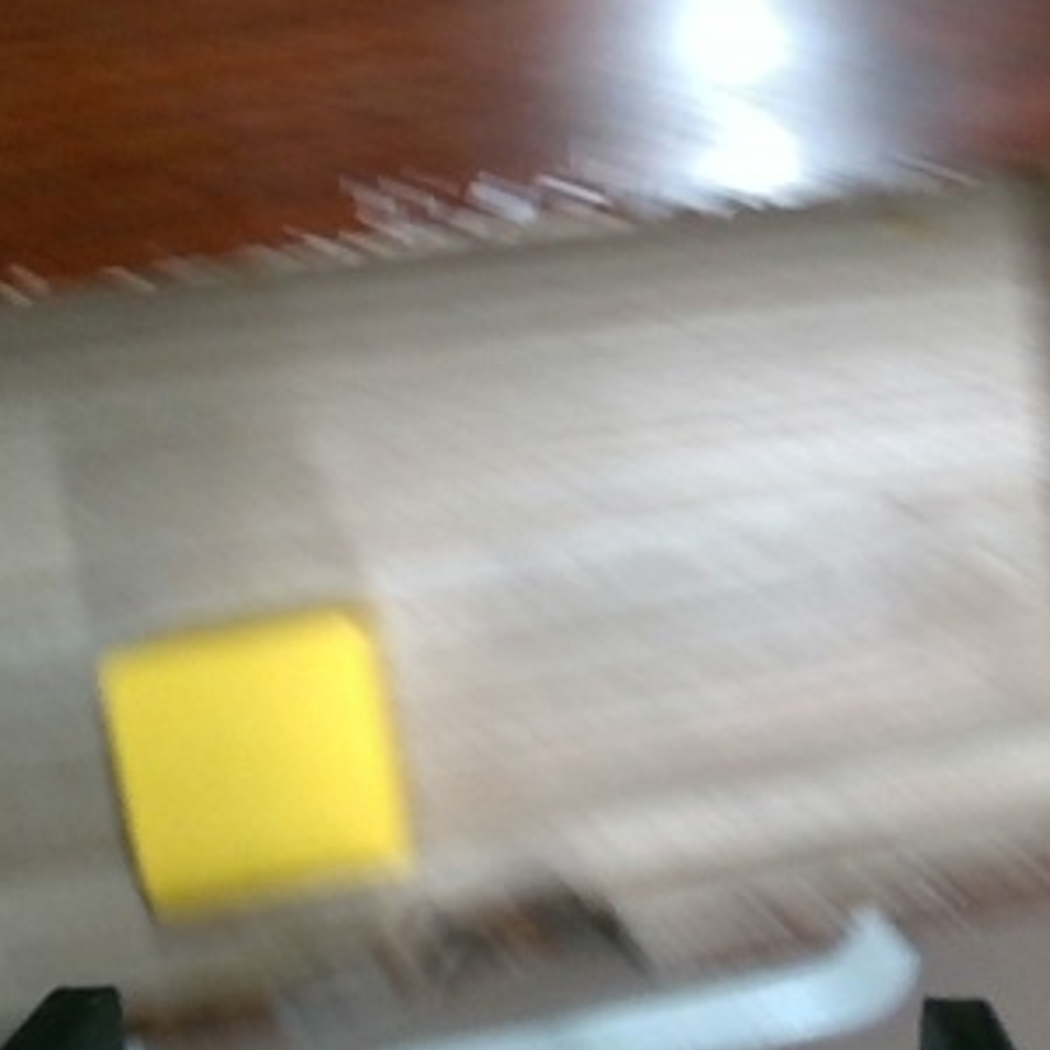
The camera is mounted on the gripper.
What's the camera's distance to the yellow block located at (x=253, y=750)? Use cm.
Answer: 26.2
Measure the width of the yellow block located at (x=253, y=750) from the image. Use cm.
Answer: 5.3
